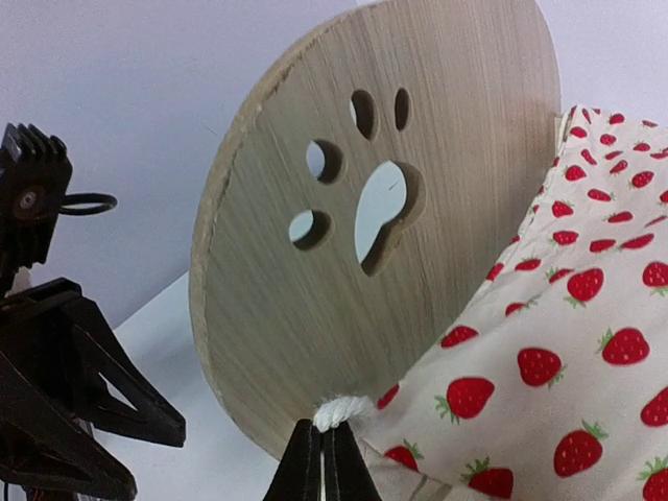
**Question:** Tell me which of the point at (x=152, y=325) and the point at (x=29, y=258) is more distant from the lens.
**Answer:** The point at (x=152, y=325)

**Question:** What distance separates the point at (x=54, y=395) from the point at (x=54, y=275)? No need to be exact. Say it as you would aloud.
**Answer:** Fourteen inches

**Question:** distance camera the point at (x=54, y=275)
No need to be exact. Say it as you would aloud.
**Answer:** Sixteen inches

